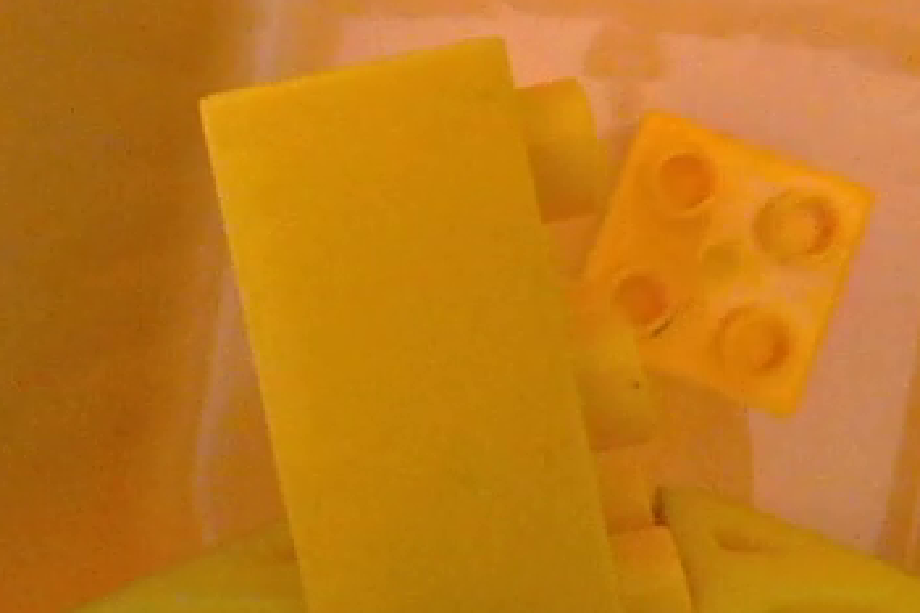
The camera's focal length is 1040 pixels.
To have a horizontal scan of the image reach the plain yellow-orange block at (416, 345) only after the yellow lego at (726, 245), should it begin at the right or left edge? Right.
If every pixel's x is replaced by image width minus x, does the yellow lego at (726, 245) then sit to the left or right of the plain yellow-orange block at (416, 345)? Left.
